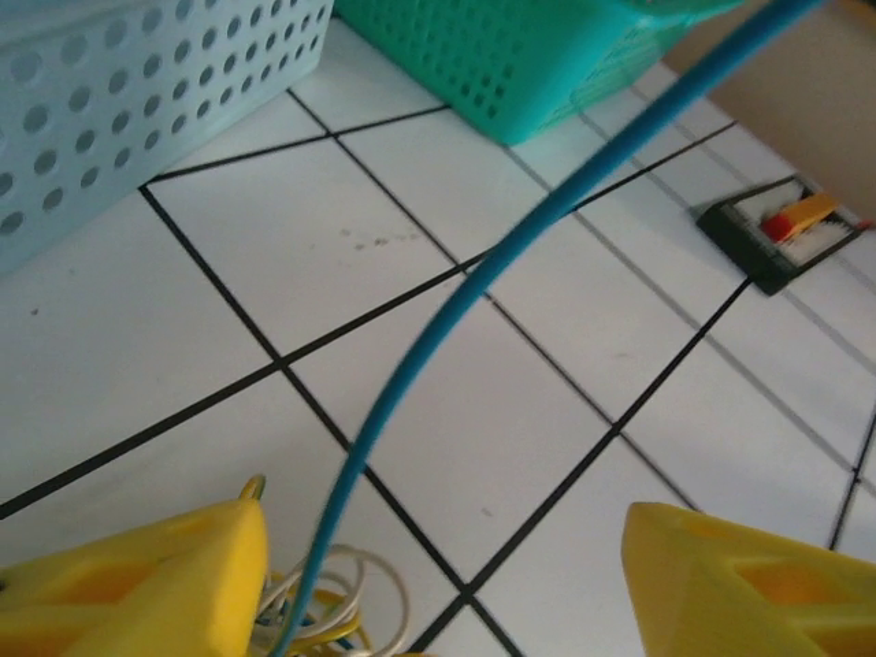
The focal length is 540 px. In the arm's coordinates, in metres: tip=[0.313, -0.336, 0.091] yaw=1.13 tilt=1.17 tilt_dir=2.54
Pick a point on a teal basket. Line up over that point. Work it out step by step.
Teal basket: pixel (518, 65)
Spot straight below the gripper: (345, 616)
Error right in the image ≈ 0.050 m
Error up in the image ≈ 0.250 m
Image right, in the arm's axes = (cos(yaw), sin(yaw)) = (cos(1.13), sin(1.13)) = (0.427, 0.904)
Image up, in the arm's axes = (-sin(yaw), cos(yaw)) = (-0.904, 0.427)
Move = error right · image right + error up · image up = 0.050 · (0.427, 0.904) + 0.250 · (-0.904, 0.427) = (-0.205, 0.152) m
Target = tip + move = (0.313, -0.336) + (-0.205, 0.152) = (0.108, -0.184) m
Length of the move = √((-0.205)² + 0.152²) = 0.255 m
Already lined up (within 0.02 m)? 0.255 ≥ 0.02, so no
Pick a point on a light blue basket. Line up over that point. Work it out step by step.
Light blue basket: pixel (117, 88)
Spot straight below the gripper: (345, 616)
Error right in the image ≈ -0.100 m
Error up in the image ≈ 0.133 m
Image right, in the arm's axes = (cos(yaw), sin(yaw)) = (cos(1.13), sin(1.13)) = (0.427, 0.904)
Image up, in the arm's axes = (-sin(yaw), cos(yaw)) = (-0.904, 0.427)
Move = error right · image right + error up · image up = -0.100 · (0.427, 0.904) + 0.133 · (-0.904, 0.427) = (-0.163, -0.034) m
Target = tip + move = (0.313, -0.336) + (-0.163, -0.034) = (0.150, -0.370) m
Length of the move = √((-0.163)² + (-0.034)²) = 0.167 m
Already lined up (within 0.02 m)? 0.167 ≥ 0.02, so no
